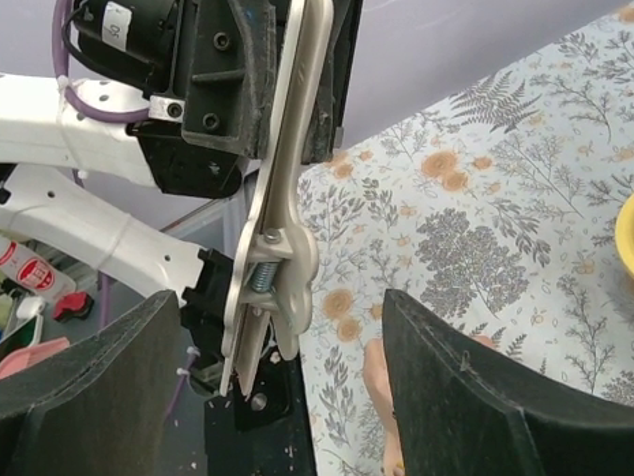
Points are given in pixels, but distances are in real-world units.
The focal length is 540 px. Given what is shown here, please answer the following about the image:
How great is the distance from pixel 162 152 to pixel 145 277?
0.195 m

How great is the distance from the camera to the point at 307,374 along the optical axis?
1.914 feet

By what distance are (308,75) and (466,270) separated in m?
0.474

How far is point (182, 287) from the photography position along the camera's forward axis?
1.685 ft

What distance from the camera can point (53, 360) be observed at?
0.092 m

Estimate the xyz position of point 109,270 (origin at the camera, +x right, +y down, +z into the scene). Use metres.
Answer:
(-0.201, 0.032, 0.507)

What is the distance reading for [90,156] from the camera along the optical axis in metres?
0.371

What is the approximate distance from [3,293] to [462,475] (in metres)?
2.997

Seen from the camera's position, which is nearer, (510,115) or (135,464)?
(135,464)

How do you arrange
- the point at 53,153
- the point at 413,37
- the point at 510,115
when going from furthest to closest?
the point at 413,37 → the point at 510,115 → the point at 53,153

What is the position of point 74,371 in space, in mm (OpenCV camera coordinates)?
(-40, 22, 86)

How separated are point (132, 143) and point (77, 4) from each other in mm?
107

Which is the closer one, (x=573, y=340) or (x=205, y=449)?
(x=573, y=340)

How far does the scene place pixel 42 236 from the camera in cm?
47.5

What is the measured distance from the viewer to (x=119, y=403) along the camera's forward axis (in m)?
0.093

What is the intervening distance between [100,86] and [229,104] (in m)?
0.205

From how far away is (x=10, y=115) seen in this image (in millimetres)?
354

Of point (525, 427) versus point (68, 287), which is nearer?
point (525, 427)

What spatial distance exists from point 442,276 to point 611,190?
18.5 centimetres

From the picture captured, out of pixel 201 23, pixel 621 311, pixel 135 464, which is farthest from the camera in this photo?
pixel 621 311

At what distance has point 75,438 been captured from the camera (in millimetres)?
74

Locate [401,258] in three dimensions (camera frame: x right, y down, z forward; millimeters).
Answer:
(96, 23, 619)

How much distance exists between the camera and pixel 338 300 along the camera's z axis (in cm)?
62.5
